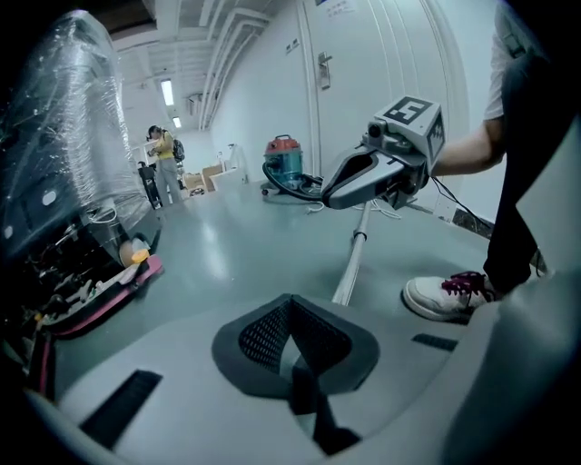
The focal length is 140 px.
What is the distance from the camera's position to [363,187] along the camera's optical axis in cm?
13.3

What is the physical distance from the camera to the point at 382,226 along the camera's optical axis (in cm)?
55.1

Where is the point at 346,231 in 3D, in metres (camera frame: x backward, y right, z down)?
(-0.547, 0.231, 0.008)

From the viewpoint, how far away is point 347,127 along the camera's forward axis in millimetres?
822

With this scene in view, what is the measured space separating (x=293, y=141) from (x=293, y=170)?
0.249m

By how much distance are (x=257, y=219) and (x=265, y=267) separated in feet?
1.273

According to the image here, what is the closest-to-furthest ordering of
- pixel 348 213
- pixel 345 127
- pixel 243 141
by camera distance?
pixel 348 213
pixel 345 127
pixel 243 141

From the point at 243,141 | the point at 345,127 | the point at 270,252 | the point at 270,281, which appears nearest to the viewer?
the point at 270,281

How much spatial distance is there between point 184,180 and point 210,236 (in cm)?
592.6

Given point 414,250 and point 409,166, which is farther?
point 414,250

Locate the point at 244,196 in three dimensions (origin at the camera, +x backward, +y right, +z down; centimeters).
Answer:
(-123.3, -43.5, -30.7)

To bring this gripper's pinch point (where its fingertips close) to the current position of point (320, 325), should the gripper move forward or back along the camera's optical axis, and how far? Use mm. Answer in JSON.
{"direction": "back", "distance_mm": 36}

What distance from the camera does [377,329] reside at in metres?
0.206

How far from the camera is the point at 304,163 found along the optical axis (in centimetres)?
133.3

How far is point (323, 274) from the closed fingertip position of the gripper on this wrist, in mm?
272

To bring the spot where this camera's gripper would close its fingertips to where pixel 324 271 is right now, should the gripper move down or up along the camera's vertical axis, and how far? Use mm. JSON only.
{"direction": "down", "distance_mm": 65}

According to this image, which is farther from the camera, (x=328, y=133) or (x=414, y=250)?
(x=328, y=133)

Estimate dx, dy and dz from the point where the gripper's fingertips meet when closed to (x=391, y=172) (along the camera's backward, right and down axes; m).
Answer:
(-0.011, 0.100, -0.115)

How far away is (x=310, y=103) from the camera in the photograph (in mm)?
934

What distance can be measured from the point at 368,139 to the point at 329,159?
1074 mm

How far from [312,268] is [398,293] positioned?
240 mm

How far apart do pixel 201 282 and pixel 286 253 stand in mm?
285

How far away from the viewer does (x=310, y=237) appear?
1.738ft

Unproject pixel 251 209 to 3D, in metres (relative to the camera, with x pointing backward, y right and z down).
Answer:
(-0.895, -0.269, -0.133)

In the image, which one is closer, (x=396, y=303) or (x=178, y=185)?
(x=396, y=303)

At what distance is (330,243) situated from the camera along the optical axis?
480mm

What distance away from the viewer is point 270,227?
2.075 feet
